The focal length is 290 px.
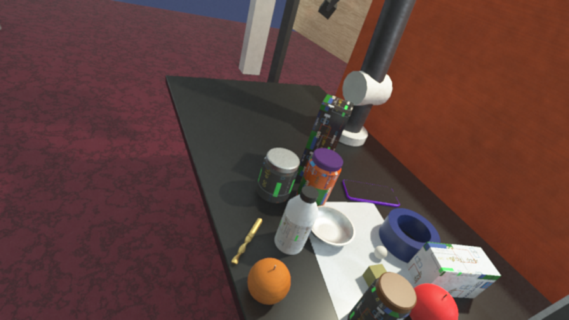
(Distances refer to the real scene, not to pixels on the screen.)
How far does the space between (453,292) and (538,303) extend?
0.749ft

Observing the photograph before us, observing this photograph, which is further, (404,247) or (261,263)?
(404,247)

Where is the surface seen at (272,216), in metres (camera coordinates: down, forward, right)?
(0.120, 0.619, -0.026)

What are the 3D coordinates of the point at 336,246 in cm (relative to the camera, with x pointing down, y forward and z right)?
(16.7, 56.9, 10.0)

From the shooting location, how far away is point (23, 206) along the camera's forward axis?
1247mm

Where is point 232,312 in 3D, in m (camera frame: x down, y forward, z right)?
(0.585, 1.125, -0.198)

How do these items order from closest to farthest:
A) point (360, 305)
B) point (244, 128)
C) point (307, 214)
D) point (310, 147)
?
point (360, 305) < point (307, 214) < point (310, 147) < point (244, 128)

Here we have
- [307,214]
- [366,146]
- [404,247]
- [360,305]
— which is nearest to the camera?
[360,305]

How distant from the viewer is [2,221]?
1.170 meters

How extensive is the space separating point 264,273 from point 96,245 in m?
1.066

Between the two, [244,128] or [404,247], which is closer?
[404,247]

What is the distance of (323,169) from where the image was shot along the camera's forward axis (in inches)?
23.44

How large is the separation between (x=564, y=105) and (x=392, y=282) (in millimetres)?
643

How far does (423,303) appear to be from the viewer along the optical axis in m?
0.476

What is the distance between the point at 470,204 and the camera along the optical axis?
0.886 meters

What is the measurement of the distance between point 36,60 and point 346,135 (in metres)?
2.491

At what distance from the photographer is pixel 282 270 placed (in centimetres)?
45.4

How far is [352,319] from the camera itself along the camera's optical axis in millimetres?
458

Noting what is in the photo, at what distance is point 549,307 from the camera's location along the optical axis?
1.679ft

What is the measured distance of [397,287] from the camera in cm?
41.3

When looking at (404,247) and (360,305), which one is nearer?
(360,305)

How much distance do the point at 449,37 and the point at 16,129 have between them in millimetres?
2083

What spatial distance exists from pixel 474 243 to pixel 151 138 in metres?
1.728
